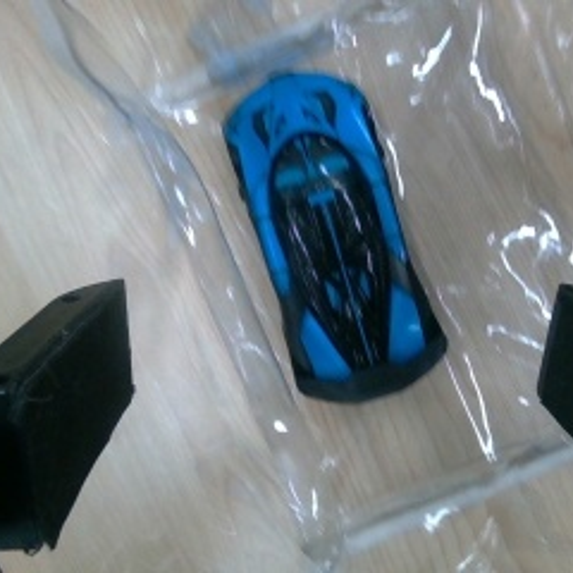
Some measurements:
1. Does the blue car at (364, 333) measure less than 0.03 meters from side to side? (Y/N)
N.
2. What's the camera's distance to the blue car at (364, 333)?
Around 22.9 centimeters.
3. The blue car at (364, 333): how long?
Around 14.9 centimeters.
